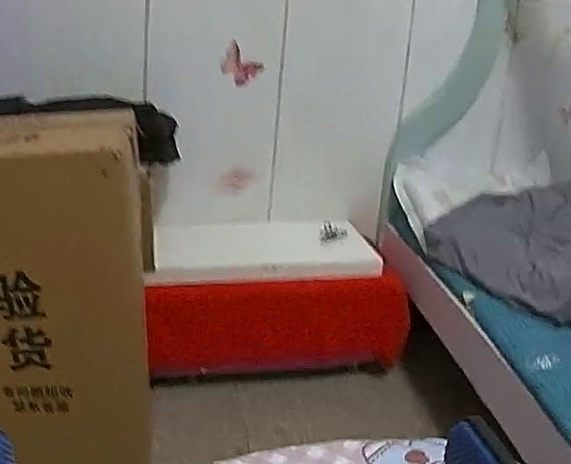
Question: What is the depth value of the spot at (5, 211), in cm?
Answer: 81.4 cm.

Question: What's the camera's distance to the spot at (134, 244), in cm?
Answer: 93.0 cm.

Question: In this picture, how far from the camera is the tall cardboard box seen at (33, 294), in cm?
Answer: Around 89.0 cm.

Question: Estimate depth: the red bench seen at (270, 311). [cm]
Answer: It's about 141.8 cm away.

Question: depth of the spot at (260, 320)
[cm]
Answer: I'd say 142.2 cm.

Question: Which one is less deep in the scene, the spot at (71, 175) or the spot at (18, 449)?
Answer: The spot at (71, 175) is closer to the camera.

